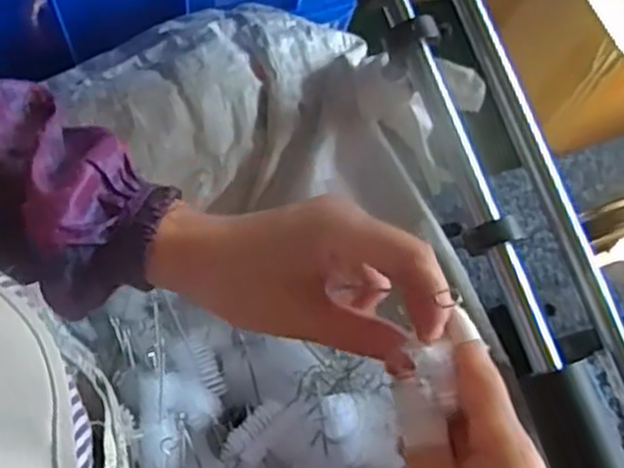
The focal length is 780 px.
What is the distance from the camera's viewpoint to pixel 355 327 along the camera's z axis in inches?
13.88

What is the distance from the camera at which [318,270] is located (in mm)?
346

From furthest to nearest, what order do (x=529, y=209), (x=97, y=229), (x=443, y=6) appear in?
(x=529, y=209) > (x=443, y=6) > (x=97, y=229)

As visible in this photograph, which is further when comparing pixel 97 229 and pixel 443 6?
pixel 443 6

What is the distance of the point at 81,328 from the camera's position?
1.590 ft

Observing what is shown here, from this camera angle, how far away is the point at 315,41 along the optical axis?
638mm

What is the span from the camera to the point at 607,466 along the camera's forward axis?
0.431 metres

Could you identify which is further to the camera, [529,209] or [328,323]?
[529,209]

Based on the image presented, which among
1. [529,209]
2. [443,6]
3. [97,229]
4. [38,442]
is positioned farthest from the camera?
[529,209]

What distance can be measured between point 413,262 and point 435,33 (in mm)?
216

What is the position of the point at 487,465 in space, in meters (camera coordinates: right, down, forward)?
(0.068, 0.091, 0.318)

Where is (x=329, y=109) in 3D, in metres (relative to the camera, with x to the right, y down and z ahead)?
(0.012, -0.096, 0.603)

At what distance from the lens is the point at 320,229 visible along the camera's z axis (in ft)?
1.133

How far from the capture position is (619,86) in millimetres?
1083

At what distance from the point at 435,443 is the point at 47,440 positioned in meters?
0.170

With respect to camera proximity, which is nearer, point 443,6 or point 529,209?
point 443,6

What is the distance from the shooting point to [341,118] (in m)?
0.597

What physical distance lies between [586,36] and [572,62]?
4.1 centimetres

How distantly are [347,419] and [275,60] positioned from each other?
11.20 inches

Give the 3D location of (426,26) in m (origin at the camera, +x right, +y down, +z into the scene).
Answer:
(0.069, -0.129, 0.493)

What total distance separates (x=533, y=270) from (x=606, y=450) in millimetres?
188

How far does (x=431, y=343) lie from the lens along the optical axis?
348 mm

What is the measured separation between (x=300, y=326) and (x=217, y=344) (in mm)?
175
